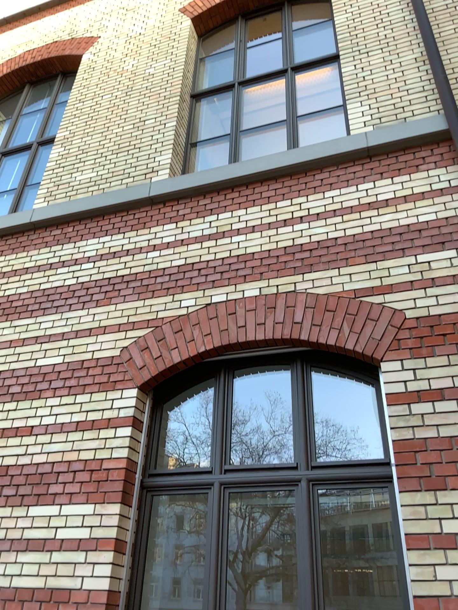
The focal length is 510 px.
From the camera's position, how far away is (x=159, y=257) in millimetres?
4289

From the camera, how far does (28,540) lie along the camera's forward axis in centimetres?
328

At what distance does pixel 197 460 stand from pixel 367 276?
1.99m

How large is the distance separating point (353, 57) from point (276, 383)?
10.4ft

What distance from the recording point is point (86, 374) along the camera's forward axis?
3863 mm

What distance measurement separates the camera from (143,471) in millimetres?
3502

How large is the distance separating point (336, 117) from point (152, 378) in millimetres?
2854

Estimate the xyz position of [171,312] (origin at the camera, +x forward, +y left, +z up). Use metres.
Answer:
(3.92, 0.44, -0.10)

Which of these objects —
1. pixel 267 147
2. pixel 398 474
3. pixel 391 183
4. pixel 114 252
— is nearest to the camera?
pixel 398 474

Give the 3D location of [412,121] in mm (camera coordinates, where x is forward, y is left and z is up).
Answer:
(4113, -1498, 1440)

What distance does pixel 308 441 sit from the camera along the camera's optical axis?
131 inches

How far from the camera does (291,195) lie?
4.16 meters

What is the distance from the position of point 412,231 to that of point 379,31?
8.02 ft

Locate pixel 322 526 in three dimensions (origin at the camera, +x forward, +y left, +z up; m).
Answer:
(3.02, -0.56, -1.36)

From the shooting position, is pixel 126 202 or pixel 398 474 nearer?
pixel 398 474

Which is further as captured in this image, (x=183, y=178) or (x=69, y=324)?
(x=183, y=178)

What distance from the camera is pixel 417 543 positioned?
8.58 feet

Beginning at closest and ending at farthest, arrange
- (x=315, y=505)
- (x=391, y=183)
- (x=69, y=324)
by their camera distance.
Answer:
(x=315, y=505), (x=391, y=183), (x=69, y=324)

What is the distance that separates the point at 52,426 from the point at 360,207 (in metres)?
2.82

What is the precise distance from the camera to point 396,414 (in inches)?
120

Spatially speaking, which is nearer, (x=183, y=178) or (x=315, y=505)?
(x=315, y=505)

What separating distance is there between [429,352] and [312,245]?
1.19 metres

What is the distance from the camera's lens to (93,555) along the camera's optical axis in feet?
10.2
